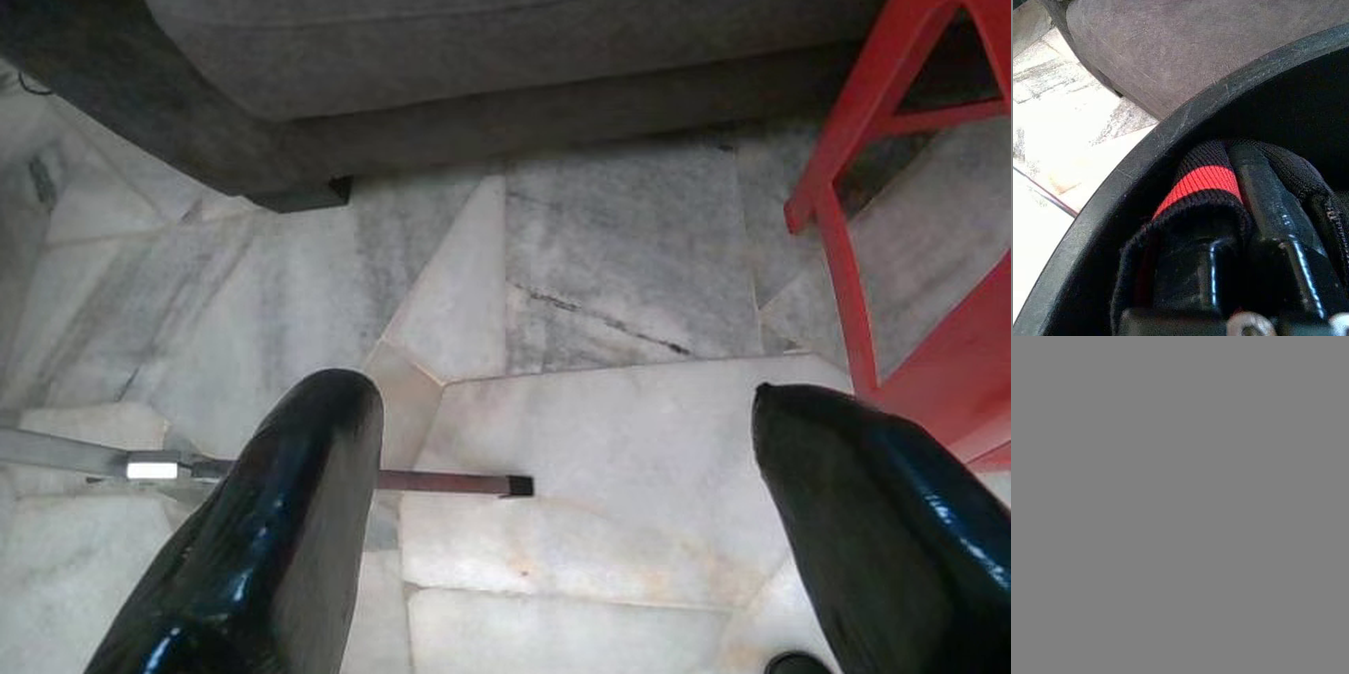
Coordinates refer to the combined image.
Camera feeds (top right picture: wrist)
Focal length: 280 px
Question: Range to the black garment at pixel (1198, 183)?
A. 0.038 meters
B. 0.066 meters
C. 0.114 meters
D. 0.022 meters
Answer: B

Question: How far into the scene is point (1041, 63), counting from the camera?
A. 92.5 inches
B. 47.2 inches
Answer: B

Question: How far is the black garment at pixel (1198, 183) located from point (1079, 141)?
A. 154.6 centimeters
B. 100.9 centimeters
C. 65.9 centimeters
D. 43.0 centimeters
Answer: B

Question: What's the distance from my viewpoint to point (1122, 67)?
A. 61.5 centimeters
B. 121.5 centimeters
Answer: A

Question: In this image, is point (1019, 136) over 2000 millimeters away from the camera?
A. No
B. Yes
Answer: A

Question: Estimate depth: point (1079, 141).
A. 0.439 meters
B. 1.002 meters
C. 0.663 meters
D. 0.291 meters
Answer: B

